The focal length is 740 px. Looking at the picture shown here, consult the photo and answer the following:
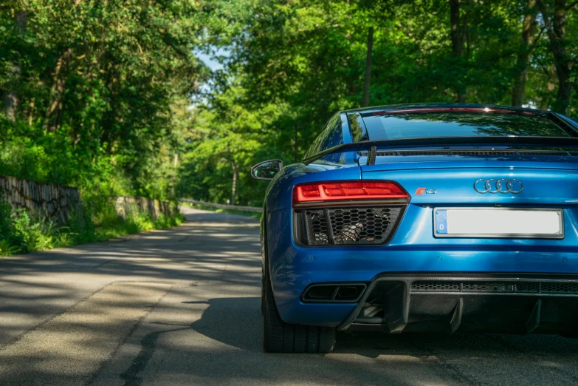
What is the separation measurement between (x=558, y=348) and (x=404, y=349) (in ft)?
3.10

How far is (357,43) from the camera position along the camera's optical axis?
106 ft

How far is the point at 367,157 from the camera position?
3.88 meters

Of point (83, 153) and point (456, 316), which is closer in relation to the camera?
point (456, 316)

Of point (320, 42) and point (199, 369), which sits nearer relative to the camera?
point (199, 369)

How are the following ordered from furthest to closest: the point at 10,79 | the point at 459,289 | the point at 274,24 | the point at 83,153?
the point at 274,24
the point at 83,153
the point at 10,79
the point at 459,289

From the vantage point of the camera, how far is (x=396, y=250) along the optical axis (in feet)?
12.0

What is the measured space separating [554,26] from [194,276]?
562 inches

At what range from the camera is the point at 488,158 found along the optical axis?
378 centimetres

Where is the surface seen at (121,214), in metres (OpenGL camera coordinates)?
(-4.73, -0.59, -21.00)

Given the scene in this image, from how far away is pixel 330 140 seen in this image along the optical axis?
4.68 m

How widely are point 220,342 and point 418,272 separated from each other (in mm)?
1547

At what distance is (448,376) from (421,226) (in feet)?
2.55

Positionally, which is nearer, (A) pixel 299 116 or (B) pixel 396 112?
(B) pixel 396 112

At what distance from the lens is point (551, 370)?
3875 millimetres

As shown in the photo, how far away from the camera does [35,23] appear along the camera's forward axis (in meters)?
16.4

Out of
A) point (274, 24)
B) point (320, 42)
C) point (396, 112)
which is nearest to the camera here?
point (396, 112)

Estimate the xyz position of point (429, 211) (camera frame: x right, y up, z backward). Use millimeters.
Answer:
(699, -90, -3686)

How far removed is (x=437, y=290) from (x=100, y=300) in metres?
3.45

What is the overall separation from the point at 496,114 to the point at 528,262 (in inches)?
58.9

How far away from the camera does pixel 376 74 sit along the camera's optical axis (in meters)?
31.6

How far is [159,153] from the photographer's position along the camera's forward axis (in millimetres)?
28438

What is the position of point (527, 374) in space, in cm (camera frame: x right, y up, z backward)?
(121, -92, -379)
